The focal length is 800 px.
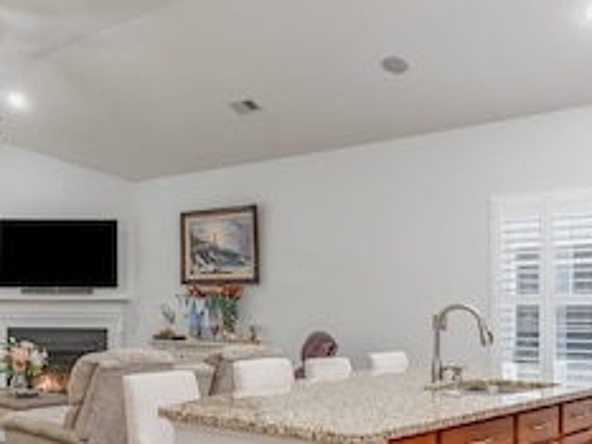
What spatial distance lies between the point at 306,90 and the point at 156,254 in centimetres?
337

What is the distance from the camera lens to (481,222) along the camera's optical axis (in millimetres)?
6711

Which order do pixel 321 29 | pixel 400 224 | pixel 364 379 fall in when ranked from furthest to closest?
pixel 400 224 → pixel 321 29 → pixel 364 379

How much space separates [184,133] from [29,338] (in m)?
3.14

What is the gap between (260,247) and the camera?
8183mm

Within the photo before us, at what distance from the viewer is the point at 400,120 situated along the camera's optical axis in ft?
22.7

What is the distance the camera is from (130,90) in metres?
7.17

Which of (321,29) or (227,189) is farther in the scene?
(227,189)

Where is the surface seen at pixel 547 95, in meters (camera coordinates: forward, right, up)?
(6.18, 1.75, 0.88)

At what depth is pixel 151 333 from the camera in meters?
9.15

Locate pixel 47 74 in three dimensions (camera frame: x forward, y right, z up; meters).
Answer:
(7.23, -2.30, 1.34)

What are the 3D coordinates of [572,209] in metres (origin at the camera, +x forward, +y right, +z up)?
(6.26, 1.99, 0.06)

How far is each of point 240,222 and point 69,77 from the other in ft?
7.44

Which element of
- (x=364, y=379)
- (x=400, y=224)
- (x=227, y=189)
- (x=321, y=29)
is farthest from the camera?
(x=227, y=189)

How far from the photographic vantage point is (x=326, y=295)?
7.64 m

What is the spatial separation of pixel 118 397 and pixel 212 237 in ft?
13.2

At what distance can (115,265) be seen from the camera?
910 centimetres

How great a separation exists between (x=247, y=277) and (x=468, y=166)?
2546mm

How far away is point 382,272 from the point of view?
7.25 m

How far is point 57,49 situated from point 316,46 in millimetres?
2278

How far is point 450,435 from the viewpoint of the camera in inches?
109

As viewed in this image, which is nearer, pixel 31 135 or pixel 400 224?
pixel 400 224

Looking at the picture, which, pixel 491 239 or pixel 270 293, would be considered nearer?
pixel 491 239
